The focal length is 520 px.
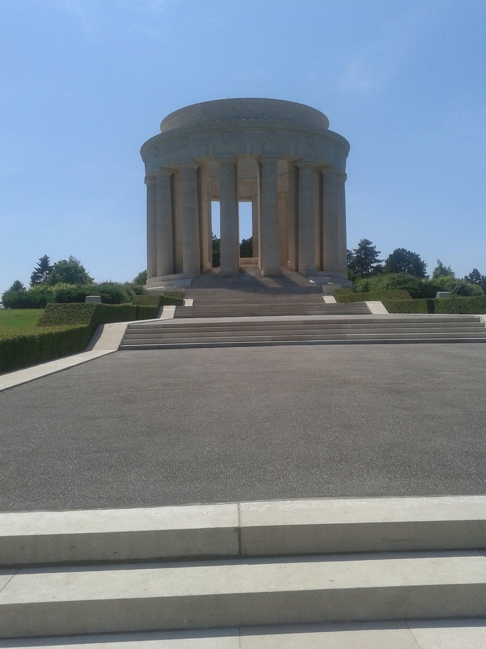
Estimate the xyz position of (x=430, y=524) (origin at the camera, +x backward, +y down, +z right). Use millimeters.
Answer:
(-3654, 1415, 1325)

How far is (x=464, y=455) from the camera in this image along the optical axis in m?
5.21

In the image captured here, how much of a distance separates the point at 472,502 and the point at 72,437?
14.5 ft

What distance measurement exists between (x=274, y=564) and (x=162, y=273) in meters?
43.3

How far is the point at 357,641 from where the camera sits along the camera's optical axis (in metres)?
3.04

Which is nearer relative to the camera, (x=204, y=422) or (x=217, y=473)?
(x=217, y=473)

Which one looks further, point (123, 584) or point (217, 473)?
point (217, 473)

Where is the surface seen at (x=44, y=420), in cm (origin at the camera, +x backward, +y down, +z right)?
(-721, 134, -277)

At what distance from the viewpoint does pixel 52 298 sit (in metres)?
31.6

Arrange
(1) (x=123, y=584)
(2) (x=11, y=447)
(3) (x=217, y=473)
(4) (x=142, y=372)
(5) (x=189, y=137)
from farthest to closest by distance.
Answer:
(5) (x=189, y=137) → (4) (x=142, y=372) → (2) (x=11, y=447) → (3) (x=217, y=473) → (1) (x=123, y=584)

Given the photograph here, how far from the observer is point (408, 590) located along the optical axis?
10.6 feet

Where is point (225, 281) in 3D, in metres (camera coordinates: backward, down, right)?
(-41.03, -3.40, -1.43)

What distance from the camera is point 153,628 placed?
3186 millimetres

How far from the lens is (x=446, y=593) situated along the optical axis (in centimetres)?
325

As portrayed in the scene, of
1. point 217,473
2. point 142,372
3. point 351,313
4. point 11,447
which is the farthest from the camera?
point 351,313

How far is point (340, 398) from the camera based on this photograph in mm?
8219

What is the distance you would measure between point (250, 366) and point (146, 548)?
8810mm

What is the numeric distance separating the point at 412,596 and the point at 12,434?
5.11m

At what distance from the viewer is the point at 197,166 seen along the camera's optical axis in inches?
1698

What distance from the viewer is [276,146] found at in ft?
135

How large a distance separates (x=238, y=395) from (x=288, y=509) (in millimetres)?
4783

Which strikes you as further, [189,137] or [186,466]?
[189,137]

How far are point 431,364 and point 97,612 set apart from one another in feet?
34.8
